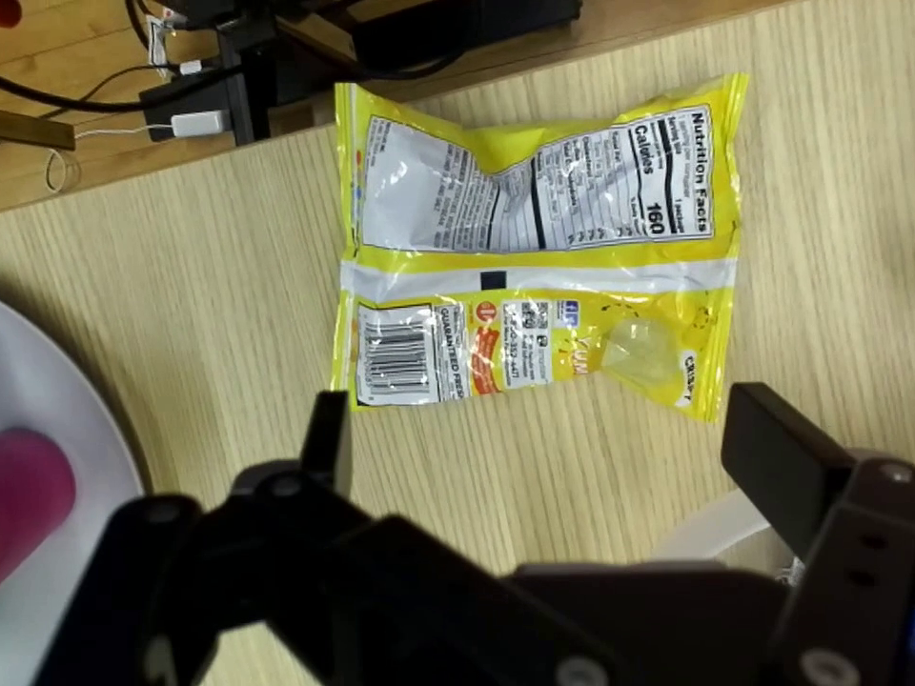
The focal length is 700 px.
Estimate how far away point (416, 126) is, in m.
0.261
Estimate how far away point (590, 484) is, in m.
0.309
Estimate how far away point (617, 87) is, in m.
0.277
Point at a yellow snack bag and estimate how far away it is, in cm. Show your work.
Position in the image: (535, 267)
Opposite edges: (347, 241), (738, 247)
Size in pixels = sqrt((738 - 347)^2 + (247 - 241)^2) = 391 px
Actual size ≈ 14.7 cm
Distance = focal length * actual size / size in pixels = 700 * 14.7 / 391 = 26.3 cm
